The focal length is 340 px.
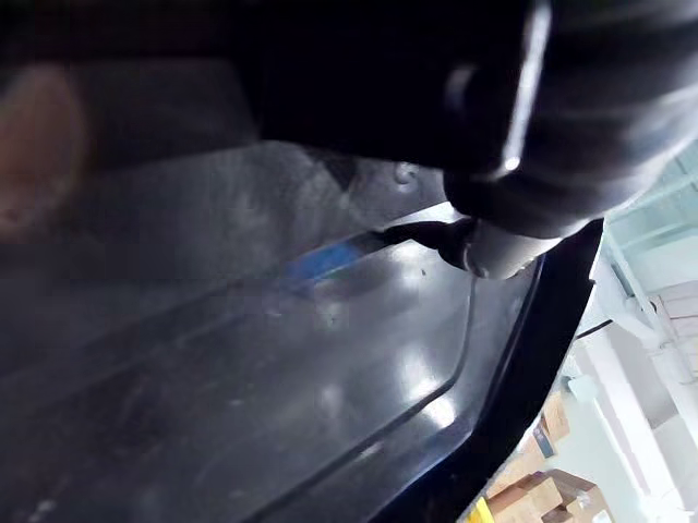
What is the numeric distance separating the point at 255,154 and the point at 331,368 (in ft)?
0.244

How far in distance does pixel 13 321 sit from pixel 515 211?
0.149m

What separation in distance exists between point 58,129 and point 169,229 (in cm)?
4.4

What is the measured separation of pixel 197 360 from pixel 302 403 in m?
0.055

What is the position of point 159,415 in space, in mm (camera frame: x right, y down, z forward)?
(-83, 57, 143)

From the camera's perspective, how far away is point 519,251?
9.9 centimetres

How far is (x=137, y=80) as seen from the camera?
61 mm

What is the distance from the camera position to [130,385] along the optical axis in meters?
0.136

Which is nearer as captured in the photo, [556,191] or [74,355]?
[556,191]

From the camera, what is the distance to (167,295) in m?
0.134

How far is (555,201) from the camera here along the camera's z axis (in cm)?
7.3

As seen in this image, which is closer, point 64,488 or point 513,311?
point 64,488

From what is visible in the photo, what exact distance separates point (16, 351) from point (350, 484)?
0.135 meters

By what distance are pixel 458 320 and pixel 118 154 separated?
147mm

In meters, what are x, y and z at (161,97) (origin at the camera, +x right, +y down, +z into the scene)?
(-0.038, -0.036, 0.066)

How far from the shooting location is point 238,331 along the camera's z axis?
142mm

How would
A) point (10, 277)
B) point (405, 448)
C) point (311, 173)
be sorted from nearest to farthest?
point (10, 277), point (311, 173), point (405, 448)

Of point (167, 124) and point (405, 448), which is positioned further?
point (405, 448)

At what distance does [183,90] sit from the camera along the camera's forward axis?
2.59 inches

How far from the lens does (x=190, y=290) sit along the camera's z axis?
0.136 meters

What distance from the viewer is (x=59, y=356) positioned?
0.399ft

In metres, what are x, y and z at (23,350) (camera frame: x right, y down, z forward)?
(-0.112, 0.023, 0.113)

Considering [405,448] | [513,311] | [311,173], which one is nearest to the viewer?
[311,173]
